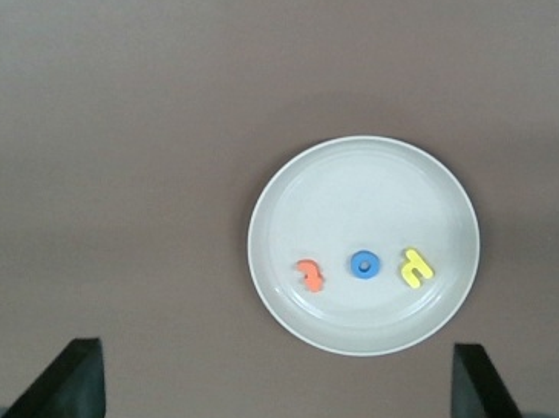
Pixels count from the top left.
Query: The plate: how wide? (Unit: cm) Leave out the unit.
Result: 19.8
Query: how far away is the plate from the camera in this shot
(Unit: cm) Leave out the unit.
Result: 52.7
